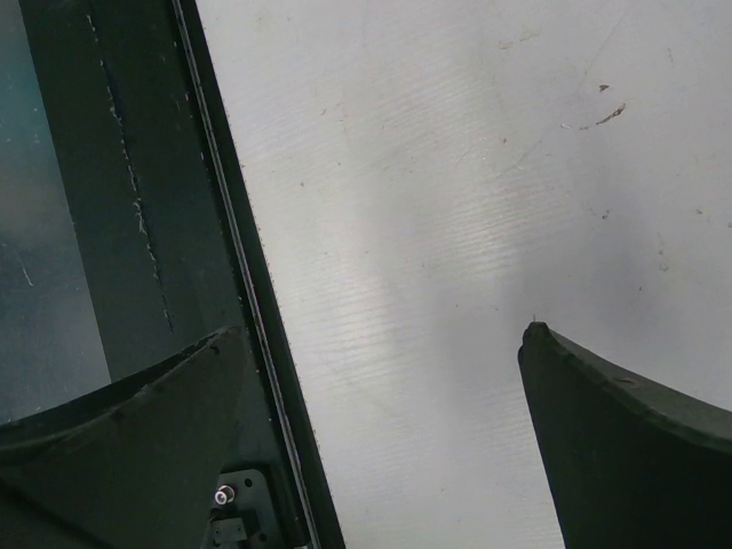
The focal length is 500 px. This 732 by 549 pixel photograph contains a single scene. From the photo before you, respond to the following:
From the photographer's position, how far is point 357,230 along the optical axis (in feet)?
1.054

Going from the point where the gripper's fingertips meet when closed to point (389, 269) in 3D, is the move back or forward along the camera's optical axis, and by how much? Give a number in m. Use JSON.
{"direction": "forward", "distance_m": 0.167}

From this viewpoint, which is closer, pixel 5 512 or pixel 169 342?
pixel 5 512

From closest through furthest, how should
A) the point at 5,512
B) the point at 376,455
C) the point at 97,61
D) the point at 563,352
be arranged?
1. the point at 5,512
2. the point at 563,352
3. the point at 376,455
4. the point at 97,61

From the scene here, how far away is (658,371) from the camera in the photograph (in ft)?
0.883

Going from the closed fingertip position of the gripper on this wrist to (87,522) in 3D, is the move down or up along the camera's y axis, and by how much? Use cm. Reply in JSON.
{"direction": "down", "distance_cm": 1.7}

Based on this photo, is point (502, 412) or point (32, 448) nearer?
point (32, 448)

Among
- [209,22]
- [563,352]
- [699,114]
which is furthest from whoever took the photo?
[209,22]

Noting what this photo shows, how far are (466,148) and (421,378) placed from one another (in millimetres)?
145

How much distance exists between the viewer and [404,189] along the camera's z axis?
1.018ft

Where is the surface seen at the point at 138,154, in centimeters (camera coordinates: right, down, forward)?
(-16.9, -8.9, 37.4)

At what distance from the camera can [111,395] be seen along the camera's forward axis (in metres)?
0.095

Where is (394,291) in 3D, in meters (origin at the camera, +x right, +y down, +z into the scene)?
(0.018, 0.011, 0.315)

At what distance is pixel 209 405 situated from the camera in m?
0.119

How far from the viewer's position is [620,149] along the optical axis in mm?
271

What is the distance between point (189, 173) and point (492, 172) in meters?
0.215

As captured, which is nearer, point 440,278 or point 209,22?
point 440,278

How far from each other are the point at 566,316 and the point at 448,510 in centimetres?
14.4

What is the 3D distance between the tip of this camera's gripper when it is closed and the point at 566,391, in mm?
57

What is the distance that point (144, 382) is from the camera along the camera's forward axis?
0.333ft

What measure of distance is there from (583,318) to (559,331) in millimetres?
15

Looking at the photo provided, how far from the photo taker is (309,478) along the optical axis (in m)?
0.344

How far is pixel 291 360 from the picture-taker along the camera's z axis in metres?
0.342

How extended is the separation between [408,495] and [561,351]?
0.239 metres

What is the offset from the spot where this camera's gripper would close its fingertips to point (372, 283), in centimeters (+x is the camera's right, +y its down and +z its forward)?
(-0.1, -1.4, 17.1)

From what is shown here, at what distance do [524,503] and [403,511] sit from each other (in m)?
0.078

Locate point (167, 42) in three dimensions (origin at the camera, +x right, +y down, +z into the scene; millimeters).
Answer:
(-143, -168, 363)
